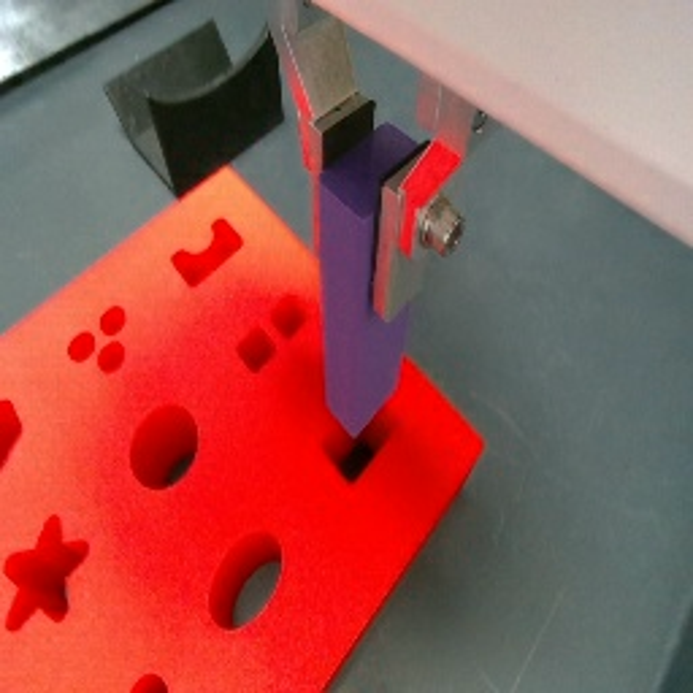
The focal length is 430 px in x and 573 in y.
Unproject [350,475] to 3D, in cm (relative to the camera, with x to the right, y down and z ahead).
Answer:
(0.7, 5.8, 26.1)

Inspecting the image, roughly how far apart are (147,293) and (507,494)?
0.24 metres

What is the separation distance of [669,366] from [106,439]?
365 mm

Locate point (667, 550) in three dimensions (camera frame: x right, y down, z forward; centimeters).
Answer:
(19.3, 8.9, 24.6)

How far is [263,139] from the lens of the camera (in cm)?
39.9

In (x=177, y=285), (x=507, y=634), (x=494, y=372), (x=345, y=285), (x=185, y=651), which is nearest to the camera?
(x=345, y=285)

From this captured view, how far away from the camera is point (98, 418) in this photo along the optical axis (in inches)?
8.94

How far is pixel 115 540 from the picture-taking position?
0.20m

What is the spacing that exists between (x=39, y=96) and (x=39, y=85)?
1.6 cm

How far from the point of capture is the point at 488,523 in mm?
253

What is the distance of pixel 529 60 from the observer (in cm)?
6.0

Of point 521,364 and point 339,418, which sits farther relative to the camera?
point 521,364

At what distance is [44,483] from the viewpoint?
212 mm

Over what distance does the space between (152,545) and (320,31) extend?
0.591ft

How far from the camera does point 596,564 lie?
243mm

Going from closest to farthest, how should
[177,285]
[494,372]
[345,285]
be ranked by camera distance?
1. [345,285]
2. [177,285]
3. [494,372]

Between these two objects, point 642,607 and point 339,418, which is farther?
point 642,607

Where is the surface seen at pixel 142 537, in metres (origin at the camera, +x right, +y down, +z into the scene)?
(-0.094, 0.068, 0.202)

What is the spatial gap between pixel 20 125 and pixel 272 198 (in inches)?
10.39

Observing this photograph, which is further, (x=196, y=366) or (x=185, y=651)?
(x=196, y=366)

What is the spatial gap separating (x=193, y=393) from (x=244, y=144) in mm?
224

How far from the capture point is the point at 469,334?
308 mm

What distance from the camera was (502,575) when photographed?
0.24 metres
